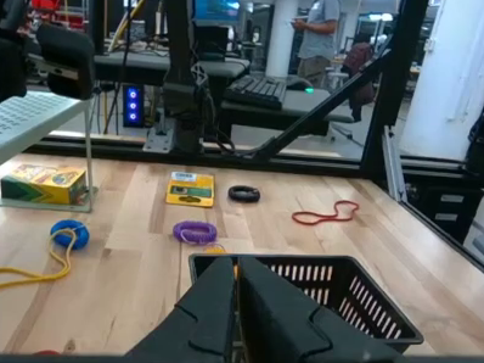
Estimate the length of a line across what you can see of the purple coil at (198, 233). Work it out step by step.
Actual size ≈ 5.5 cm
Edge pixels: (173, 230), (216, 235)
Size in the image = sqrt((216 - 173)^2 + (235 - 230)^2) = 43 px
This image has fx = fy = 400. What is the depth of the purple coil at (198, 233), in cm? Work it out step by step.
Depth = focal length * actual size / size in the image = 400 * 5.5 / 43 = 51.2 cm
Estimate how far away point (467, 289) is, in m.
0.440
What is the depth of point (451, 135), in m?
3.590
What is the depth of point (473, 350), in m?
0.346
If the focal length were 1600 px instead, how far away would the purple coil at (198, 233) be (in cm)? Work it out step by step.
Depth = focal length * actual size / size in the image = 1600 * 5.5 / 43 = 204.7 cm
